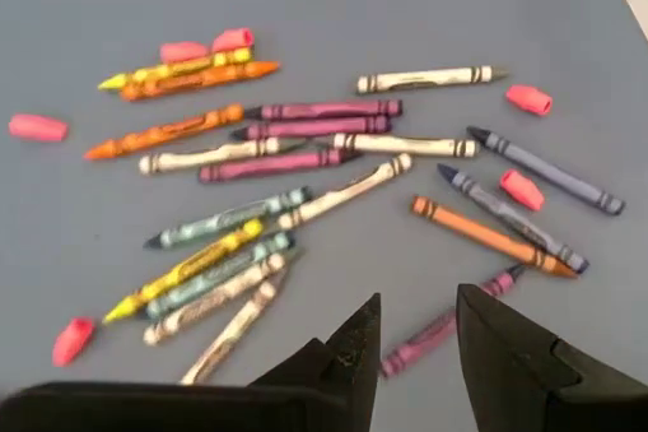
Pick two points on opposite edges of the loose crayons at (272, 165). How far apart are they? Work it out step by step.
Physical size ≈ 8.9 cm
Opposite edges: (198, 175), (360, 154)
Apparent size = √((360 − 198)² + (175 − 154)²) = 163 px
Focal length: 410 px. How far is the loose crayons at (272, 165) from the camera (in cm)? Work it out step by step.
Depth = focal length × physical size / apparent size = 410 × 8.9 / 163 = 22.4 cm
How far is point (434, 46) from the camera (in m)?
0.249
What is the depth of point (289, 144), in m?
0.231
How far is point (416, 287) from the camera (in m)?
0.213
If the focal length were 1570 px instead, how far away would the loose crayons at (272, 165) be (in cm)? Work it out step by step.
Depth = focal length × physical size / apparent size = 1570 × 8.9 / 163 = 85.7 cm
